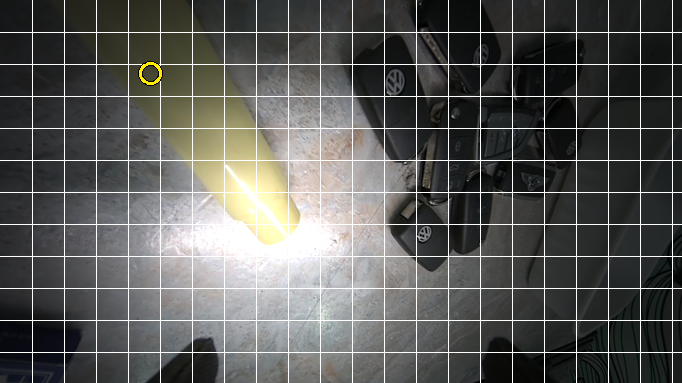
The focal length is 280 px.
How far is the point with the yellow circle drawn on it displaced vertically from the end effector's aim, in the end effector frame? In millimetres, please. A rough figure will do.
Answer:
up by 81
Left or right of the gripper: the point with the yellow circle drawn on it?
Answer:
left
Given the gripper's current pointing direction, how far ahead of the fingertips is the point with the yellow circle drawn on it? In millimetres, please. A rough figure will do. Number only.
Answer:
32
